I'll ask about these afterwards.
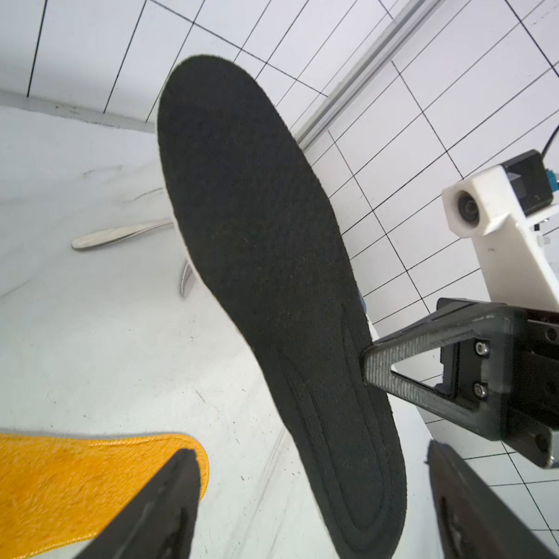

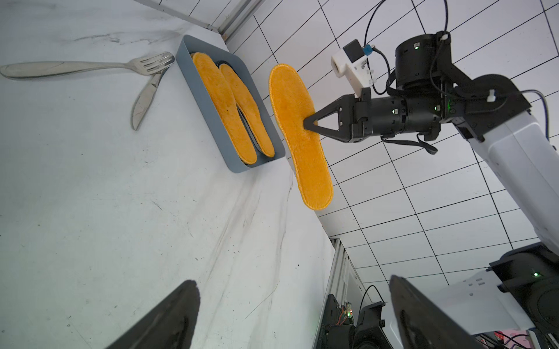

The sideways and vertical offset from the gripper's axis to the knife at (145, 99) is 218 mm to the left and 50 mm up.
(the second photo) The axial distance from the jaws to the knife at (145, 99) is 253 mm.
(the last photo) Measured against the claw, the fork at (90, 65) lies left.
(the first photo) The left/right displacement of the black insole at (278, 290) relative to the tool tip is 10 mm to the left.
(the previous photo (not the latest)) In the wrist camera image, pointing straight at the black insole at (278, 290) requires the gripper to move up.
